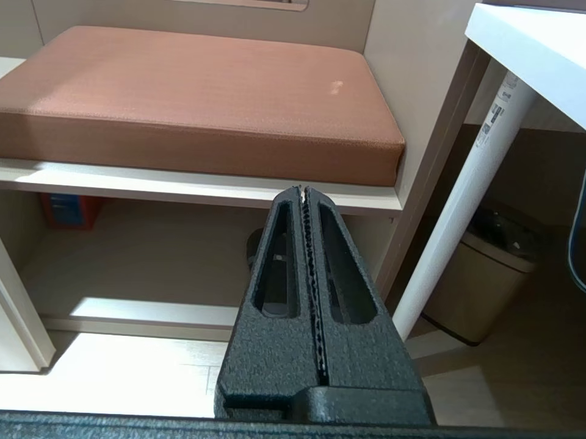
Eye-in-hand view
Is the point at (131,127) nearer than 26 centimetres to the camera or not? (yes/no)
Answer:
no
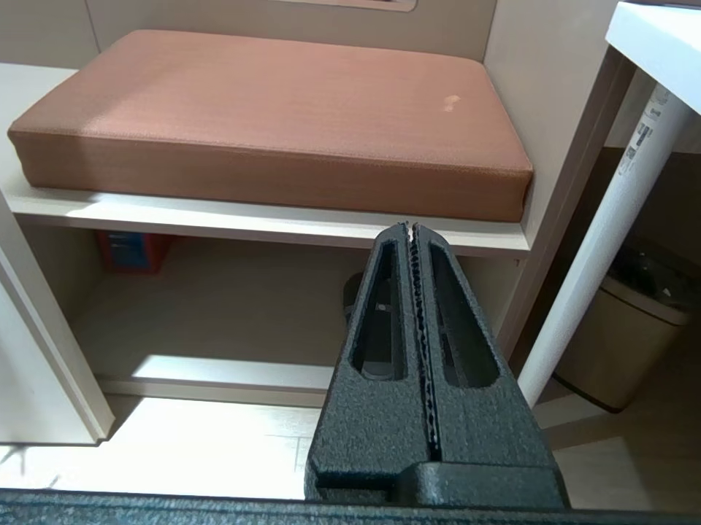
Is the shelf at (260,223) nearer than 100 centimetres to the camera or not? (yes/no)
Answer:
yes
